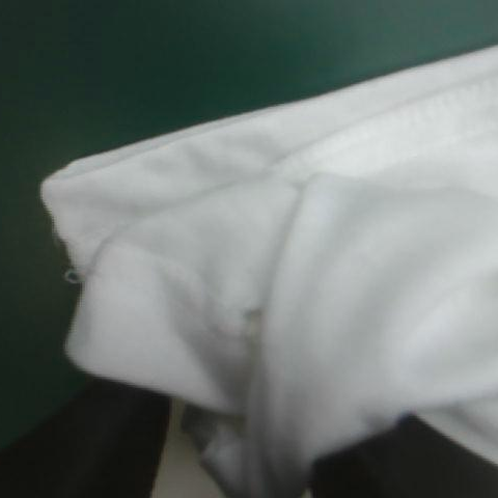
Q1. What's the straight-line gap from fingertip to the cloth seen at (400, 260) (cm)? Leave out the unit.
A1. 4.3

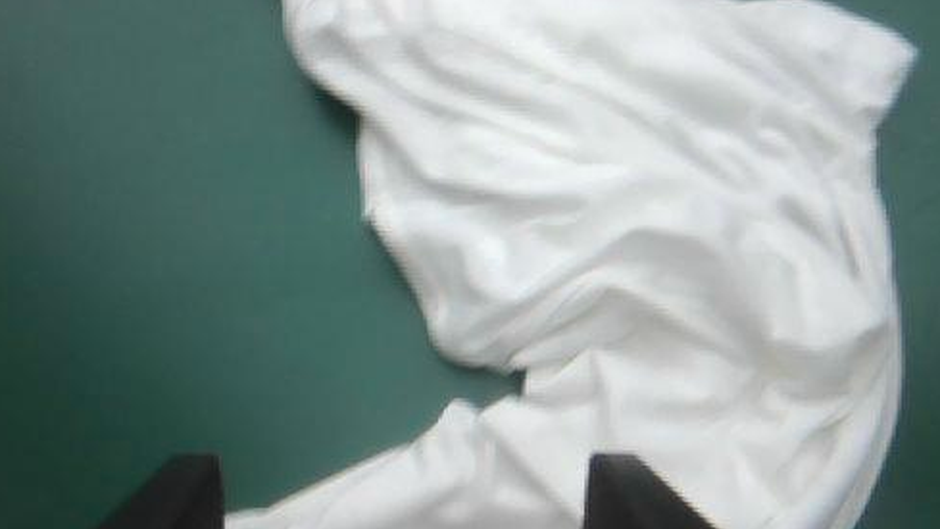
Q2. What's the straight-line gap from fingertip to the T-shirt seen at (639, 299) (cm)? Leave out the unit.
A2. 30.9

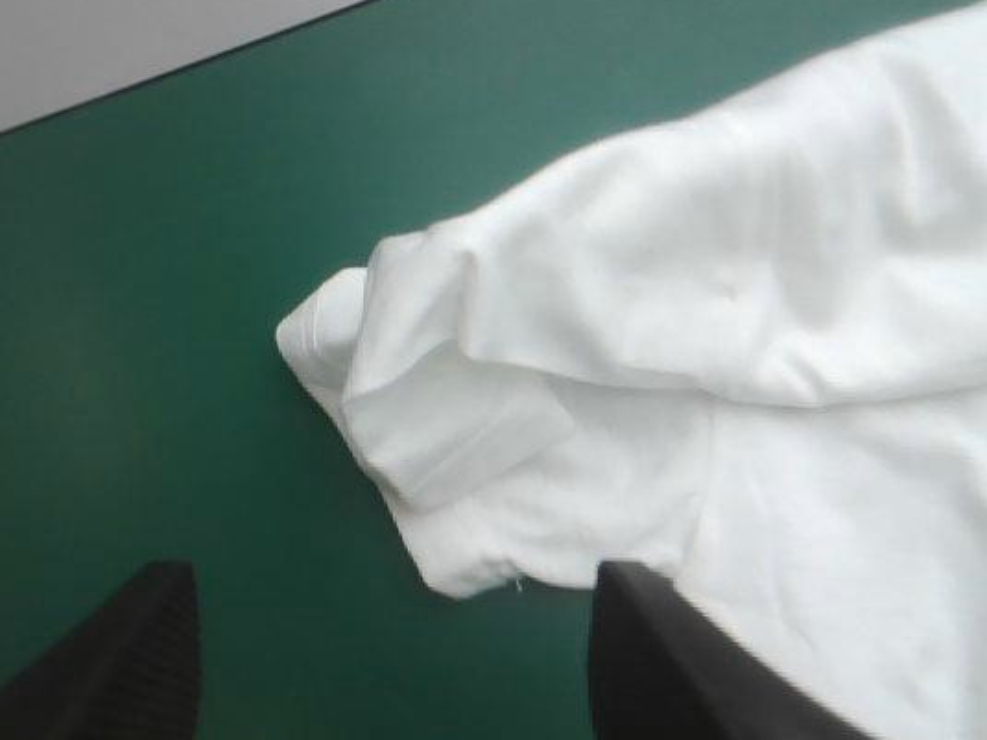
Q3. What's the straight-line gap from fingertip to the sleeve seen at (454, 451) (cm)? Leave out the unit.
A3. 12.8

